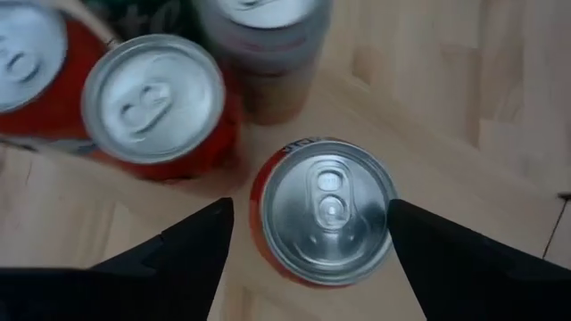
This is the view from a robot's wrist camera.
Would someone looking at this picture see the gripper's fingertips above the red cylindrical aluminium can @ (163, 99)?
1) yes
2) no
2)

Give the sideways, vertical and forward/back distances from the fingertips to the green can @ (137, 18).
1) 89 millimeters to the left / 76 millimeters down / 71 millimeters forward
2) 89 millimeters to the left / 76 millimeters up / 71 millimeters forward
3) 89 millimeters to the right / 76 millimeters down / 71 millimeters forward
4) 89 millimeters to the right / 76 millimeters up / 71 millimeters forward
2)

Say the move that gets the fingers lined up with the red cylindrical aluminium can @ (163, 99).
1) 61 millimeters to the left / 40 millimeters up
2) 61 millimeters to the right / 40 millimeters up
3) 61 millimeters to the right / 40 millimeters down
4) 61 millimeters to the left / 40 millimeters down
1)

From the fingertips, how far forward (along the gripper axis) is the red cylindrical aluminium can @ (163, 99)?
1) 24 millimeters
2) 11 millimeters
1)

